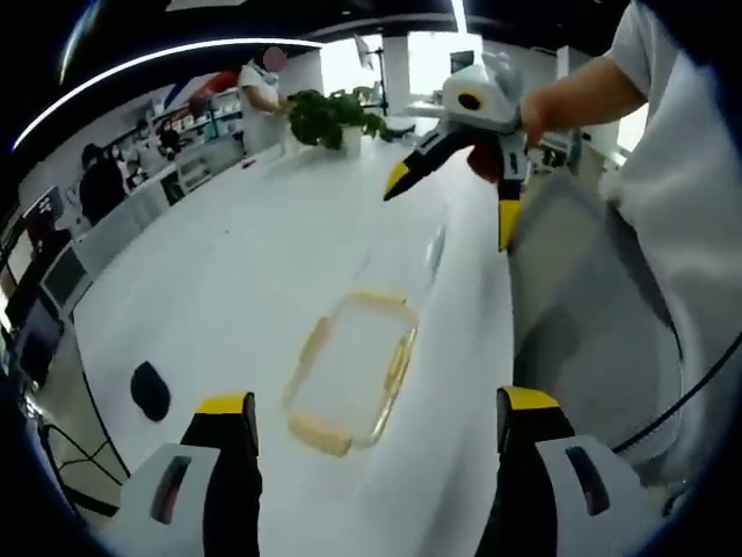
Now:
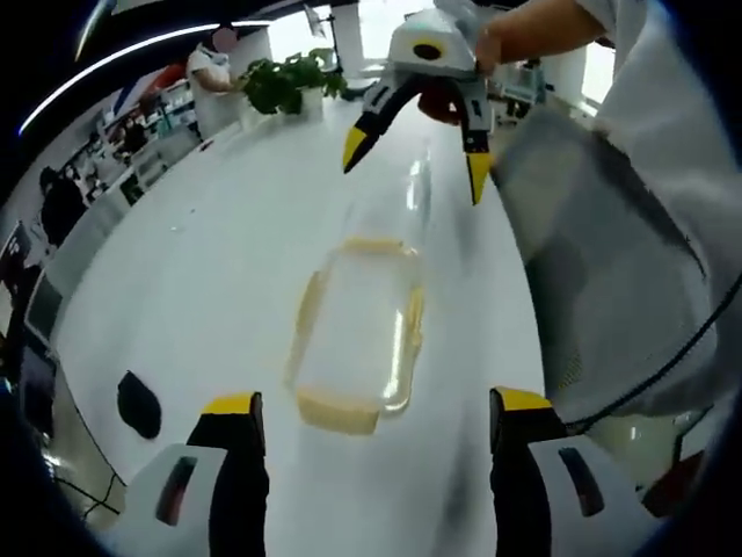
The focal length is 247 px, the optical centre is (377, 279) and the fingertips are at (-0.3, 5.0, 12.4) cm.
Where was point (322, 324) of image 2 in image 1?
[322, 361]
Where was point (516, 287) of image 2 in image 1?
[500, 358]
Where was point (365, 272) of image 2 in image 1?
[367, 322]
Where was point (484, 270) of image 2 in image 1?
[475, 339]
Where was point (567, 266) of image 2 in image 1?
[561, 331]
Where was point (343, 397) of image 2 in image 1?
[326, 424]
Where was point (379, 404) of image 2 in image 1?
[354, 434]
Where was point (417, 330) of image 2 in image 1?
[399, 380]
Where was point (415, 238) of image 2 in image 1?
[418, 298]
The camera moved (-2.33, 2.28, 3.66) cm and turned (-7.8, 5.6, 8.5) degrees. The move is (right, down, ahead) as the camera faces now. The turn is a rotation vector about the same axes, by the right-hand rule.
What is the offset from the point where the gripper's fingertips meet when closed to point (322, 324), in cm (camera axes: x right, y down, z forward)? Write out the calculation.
Match in image 1: (322, 361)
Lens distortion: too large to triangulate
Depth by eye ≈ 23.1 cm
Right of the camera = (x - centre x) · depth / focal length = (322 - 377) · 23.1 / 247 = -5.1 cm
Down from the camera = (y - centre y) · depth / focal length = (324 - 279) · 23.1 / 247 = 4.2 cm
From the fingertips = (right, down, depth) - fingertips = (-5.1, 4.2, 23.1) - (-0.3, 5.0, 12.4) = (-4.8, -0.8, 10.7) cm
Between the fingers? no
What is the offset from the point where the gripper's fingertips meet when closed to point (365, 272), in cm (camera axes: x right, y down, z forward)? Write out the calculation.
Match in image 1: (367, 322)
Lens distortion: small
Without the rotation = (367, 322) rotated by (7.8, -5.6, -8.5) degrees = (347, 291)
Disparity in y = 291 - 272 = 19 px
Pixels from centre = 291 - 279 = 12 px
Depth = (focal length · move down - pixels from centre · move ahead) / disparity = (247 · 2.28 - 12 · 3.66) / 19 = (563.16 - 43.92) / 19 = 519.24 / 19 = 27.3 cm
Right of the camera = (x - centre x) · depth / focal length = (365 - 377) · 27.3 / 247 = -1.3 cm
Down from the camera = (y - centre y) · depth / focal length = (272 - 279) · 27.3 / 247 = -0.8 cm
From the fingertips = (right, down, depth) - fingertips = (-1.3, -0.8, 27.3) - (-0.3, 5.0, 12.4) = (-1.0, -5.8, 14.9) cm
Between the fingers? no
